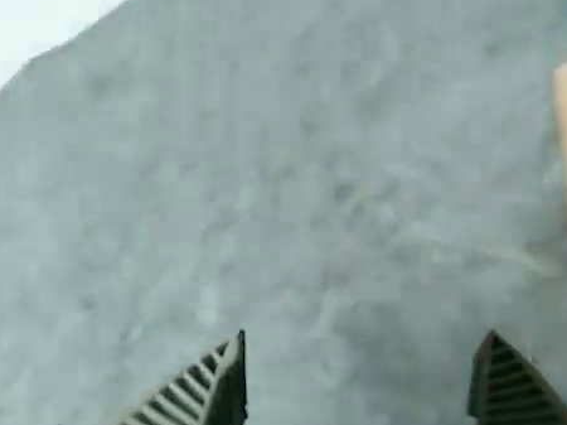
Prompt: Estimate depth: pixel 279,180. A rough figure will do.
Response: 0.22 metres or so.

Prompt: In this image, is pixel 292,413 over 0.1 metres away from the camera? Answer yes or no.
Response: Yes.

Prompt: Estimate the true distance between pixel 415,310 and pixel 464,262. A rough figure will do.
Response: 0.02 metres or so.

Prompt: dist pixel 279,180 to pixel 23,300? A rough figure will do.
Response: Around 0.12 metres.

